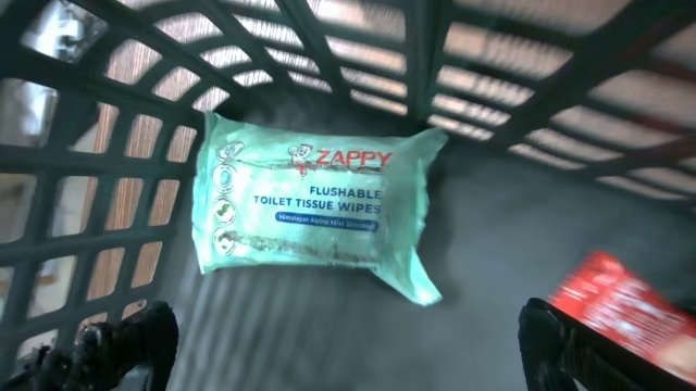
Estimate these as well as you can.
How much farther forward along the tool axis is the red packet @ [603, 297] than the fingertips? 4.9 cm
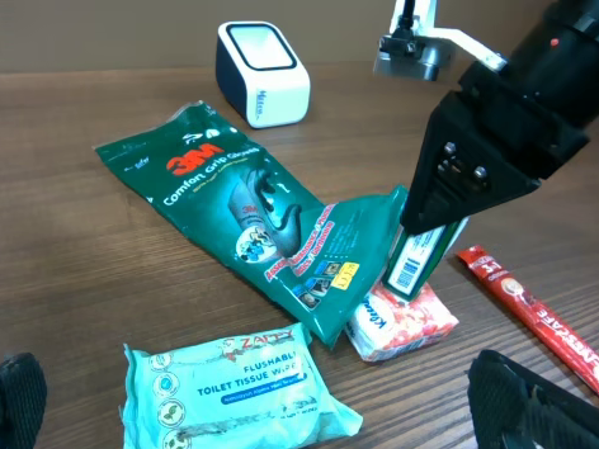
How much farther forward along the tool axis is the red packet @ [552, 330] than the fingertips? 17.7 cm
